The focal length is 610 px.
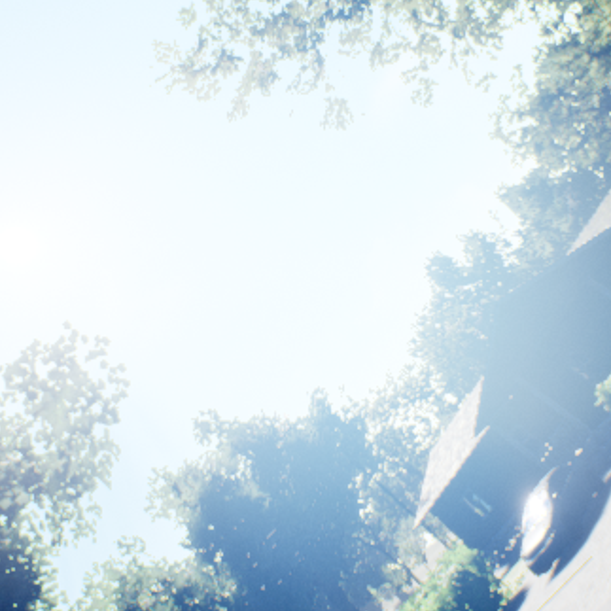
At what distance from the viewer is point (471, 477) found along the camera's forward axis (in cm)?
3297

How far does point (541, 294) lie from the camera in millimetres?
23381

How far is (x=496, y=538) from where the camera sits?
33035 millimetres

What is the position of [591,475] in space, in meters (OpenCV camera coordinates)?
(9.84, 5.78, 21.18)

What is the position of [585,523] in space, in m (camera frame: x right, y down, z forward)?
(8.82, 6.77, 19.48)

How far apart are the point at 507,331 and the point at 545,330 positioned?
150cm

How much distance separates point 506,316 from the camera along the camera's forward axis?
24.5 m

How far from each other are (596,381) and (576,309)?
11.2 feet

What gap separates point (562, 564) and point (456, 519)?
54.3 ft

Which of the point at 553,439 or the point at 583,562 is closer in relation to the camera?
the point at 583,562

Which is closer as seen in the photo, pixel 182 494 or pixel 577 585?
pixel 577 585

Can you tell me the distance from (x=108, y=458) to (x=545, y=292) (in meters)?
17.0

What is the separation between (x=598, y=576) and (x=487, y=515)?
2047 cm

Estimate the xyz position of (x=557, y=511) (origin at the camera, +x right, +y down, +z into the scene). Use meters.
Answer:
(7.74, 6.26, 18.99)

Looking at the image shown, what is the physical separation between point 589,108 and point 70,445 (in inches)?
2503

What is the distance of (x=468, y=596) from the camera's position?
858 inches

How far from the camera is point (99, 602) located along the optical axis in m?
74.5

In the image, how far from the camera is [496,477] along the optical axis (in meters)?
32.1

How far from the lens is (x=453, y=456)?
33856 millimetres

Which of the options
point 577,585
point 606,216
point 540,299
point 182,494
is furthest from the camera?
point 182,494

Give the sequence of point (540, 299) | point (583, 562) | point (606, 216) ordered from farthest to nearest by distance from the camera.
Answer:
point (606, 216) > point (540, 299) > point (583, 562)

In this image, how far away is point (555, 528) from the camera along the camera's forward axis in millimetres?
18465
